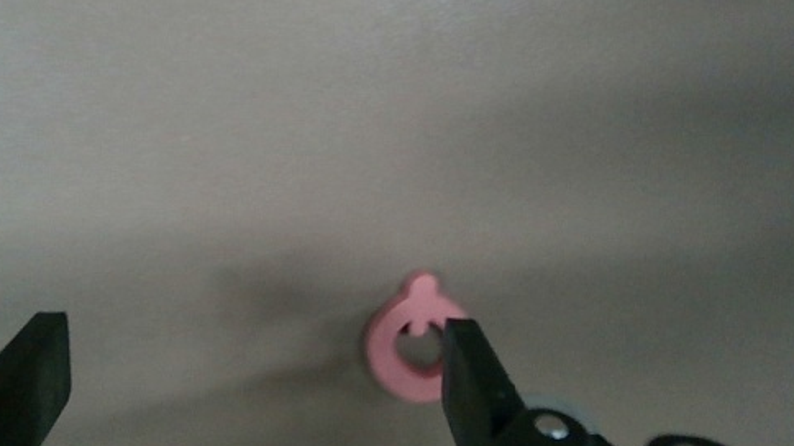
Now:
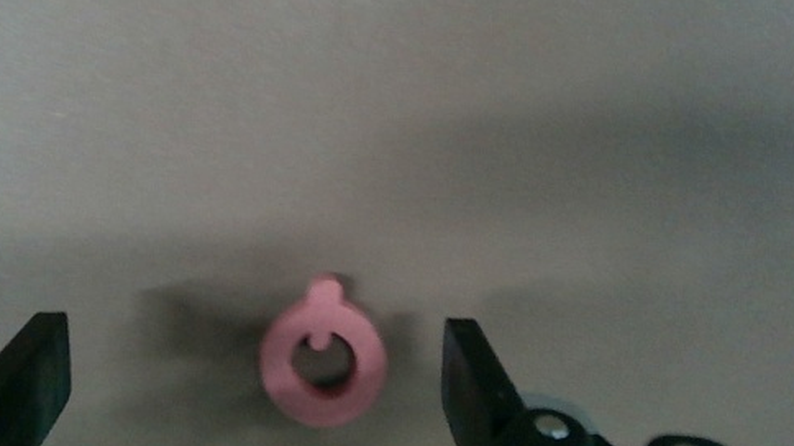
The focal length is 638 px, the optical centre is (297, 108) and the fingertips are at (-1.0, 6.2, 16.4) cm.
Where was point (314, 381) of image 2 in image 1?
[415, 364]
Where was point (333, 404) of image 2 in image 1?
[432, 382]
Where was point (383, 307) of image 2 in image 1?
[470, 296]
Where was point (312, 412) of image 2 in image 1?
[414, 390]
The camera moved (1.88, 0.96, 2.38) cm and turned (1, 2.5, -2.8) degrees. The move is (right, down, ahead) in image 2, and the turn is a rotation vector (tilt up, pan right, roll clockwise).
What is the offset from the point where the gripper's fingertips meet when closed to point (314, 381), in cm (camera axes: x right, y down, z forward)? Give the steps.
Match in image 1: (415, 364)
Lens distortion: small
Without the rotation = (415, 364) rotated by (-1, -2.5, 2.8) degrees = (374, 380)
Shift in x = 374 − 314 = 60 px
Pixels from centre = 374 − 297 = 77 px
Depth = (focal length × move right − pixels from centre × move ahead) / shift = (638 × 1.88 − 77 × 2.38) / 60 = (1199.44 − 183.26) / 60 = 1016.18 / 60 = 16.9 cm
Right of the camera = (x − centre x) × depth / focal length = (314 − 297) × 16.9 / 638 = 0.5 cm
Down from the camera = (y − centre y) × depth / focal length = (381 − 108) × 16.9 / 638 = 7.2 cm
Offset = (right, down, depth) − fingertips = (0.5, 7.2, 16.9) − (-1.0, 6.2, 16.4) = (1.5, 1.0, 0.5) cm
Between the fingers? maybe
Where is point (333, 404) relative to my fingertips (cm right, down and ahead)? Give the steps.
Match in image 1: (432, 382)
Lens distortion: small
Without the rotation = (432, 382) rotated by (-1, -2.5, 2.8) degrees = (390, 399)
Shift in x = 390 − 333 = 57 px
Pixels from centre = 390 − 297 = 93 px
Depth = (focal length × move right − pixels from centre × move ahead) / shift = (638 × 1.88 − 93 × 2.38) / 57 = (1199.44 − 221.34) / 57 = 978.1 / 57 = 17.2 cm
Right of the camera = (x − centre x) × depth / focal length = (333 − 297) × 17.2 / 638 = 1.0 cm
Down from the camera = (y − centre y) × depth / focal length = (404 − 108) × 17.2 / 638 = 8.0 cm
Offset = (right, down, depth) − fingertips = (1.0, 8.0, 17.2) − (-1.0, 6.2, 16.4) = (2.0, 1.8, 0.8) cm
Between the fingers? no
